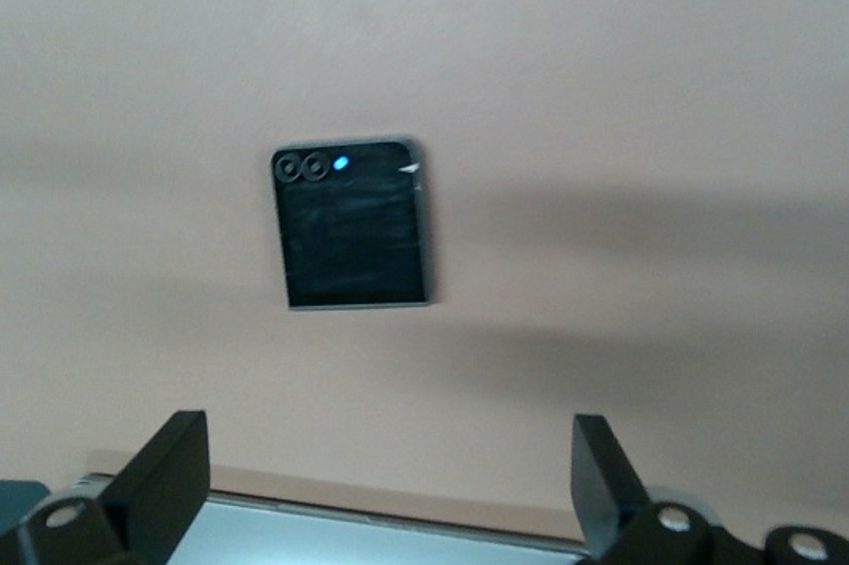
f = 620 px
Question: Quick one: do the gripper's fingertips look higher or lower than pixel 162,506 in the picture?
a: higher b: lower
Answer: a

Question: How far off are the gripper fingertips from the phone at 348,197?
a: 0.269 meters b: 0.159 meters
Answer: b

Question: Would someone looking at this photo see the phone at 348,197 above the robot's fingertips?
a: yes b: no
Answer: a

